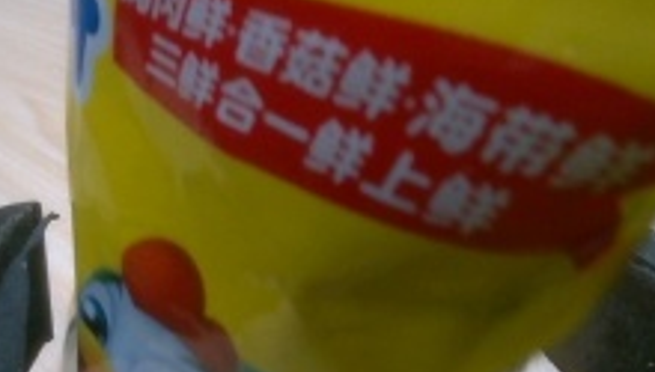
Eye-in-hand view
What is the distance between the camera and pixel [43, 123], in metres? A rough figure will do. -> Depth: 0.27 metres.
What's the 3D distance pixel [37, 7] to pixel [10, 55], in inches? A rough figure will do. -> Estimated: 3 inches.
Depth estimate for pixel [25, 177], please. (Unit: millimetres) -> Looks like 235 millimetres.
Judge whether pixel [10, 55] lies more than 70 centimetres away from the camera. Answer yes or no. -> no
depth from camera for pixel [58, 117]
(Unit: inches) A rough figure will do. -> Depth: 11 inches.
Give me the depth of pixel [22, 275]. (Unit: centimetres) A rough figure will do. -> It's 8 centimetres away.
